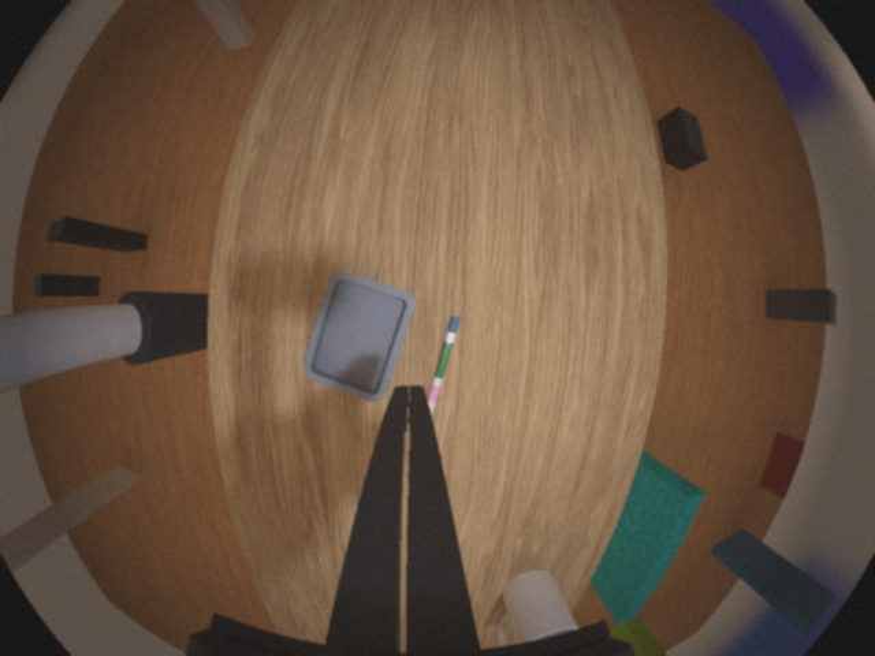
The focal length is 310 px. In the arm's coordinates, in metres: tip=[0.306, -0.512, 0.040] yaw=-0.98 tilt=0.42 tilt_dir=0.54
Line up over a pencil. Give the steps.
Pencil: at (443, 361)
Going straight down, the gripper lands at: (414, 353)
Error right in the picture ~ 0.027 m
Error up in the picture ~ -0.007 m
Picture right, in the arm's axes = (cos(yaw), sin(yaw)) = (cos(-0.98), sin(-0.98)) = (0.557, -0.830)
Picture up, in the arm's axes = (-sin(yaw), cos(yaw)) = (0.830, 0.557)
Move = error right * picture right + error up * picture up = 0.027 * (0.557, -0.830) + (-0.007) * (0.830, 0.557) = (0.009, -0.026) m
Goal = tip + move = (0.306, -0.512) + (0.009, -0.026) = (0.315, -0.538) m
Length of the move = sqrt(0.009**2 + (-0.026)**2) = 0.028 m
Already lined up (within 0.02 m)? 0.028 >= 0.02, so no
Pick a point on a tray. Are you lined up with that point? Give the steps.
Tray: at (358, 335)
Going straight down, the gripper lands at: (414, 353)
Error right in the picture ~ -0.048 m
Error up in the picture ~ 0.018 m
Picture right, in the arm's axes = (cos(yaw), sin(yaw)) = (cos(-0.98), sin(-0.98)) = (0.557, -0.830)
Picture up, in the arm's axes = (-sin(yaw), cos(yaw)) = (0.830, 0.557)
Move = error right * picture right + error up * picture up = -0.048 * (0.557, -0.830) + 0.018 * (0.830, 0.557) = (-0.012, 0.050) m
Goal = tip + move = (0.306, -0.512) + (-0.012, 0.050) = (0.294, -0.462) m
Length of the move = sqrt((-0.012)**2 + 0.050**2) = 0.051 m
Lined up (within 0.02 m)? 0.051 >= 0.02, so no
